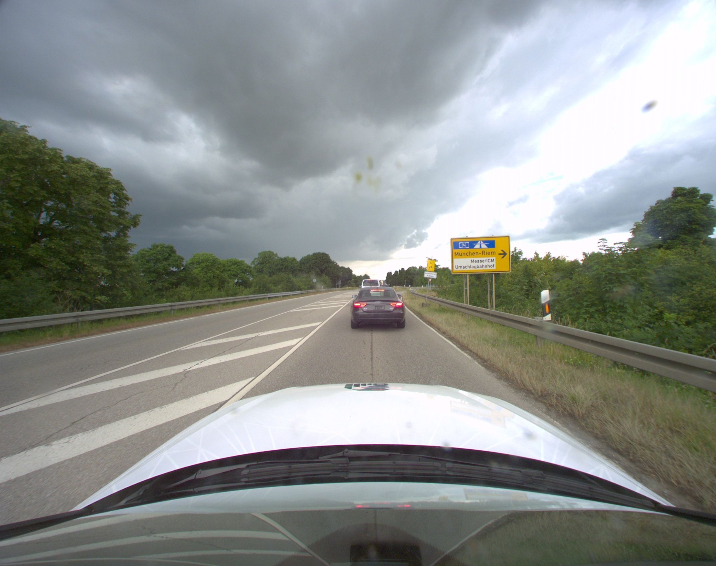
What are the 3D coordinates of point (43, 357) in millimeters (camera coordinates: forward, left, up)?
(5986, 7149, -1667)

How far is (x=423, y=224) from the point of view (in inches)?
447

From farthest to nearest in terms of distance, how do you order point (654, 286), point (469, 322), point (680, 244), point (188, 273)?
1. point (188, 273)
2. point (680, 244)
3. point (654, 286)
4. point (469, 322)

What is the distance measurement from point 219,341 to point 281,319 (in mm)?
4474

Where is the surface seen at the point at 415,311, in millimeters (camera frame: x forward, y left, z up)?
(13810, -2677, -1539)

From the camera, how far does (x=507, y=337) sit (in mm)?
6073

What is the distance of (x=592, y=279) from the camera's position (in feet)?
20.2

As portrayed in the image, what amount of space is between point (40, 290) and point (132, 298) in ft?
23.9

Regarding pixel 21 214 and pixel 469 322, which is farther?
pixel 21 214

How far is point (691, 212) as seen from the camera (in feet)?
50.2

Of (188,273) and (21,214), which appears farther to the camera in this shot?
(188,273)

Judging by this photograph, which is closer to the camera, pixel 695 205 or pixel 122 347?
pixel 122 347

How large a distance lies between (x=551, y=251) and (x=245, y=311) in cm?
2498

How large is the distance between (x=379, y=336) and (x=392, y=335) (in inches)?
14.8

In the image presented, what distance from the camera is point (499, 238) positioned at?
11.0 meters

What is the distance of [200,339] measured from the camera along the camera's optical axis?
7.67m

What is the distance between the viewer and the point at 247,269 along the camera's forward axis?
67.9 m

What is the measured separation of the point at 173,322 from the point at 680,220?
27.3 metres

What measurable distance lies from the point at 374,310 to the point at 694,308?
15.1 m

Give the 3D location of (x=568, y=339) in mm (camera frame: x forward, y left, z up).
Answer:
(4259, -3270, -917)

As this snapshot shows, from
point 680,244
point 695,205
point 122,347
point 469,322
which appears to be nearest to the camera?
point 122,347

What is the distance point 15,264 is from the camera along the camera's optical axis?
10465mm

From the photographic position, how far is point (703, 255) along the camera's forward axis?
12.5 metres
